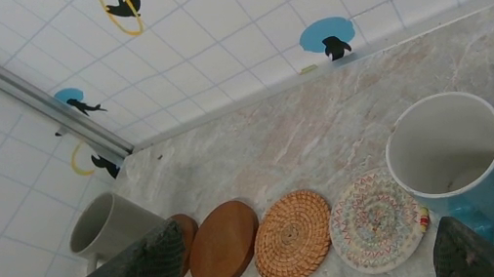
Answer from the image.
### In the camera image, which side of the blue cup, left or right, is the one farther from the gripper?
right

### Would taping a card over the right half of the image leave the blue cup mostly uncovered?
no

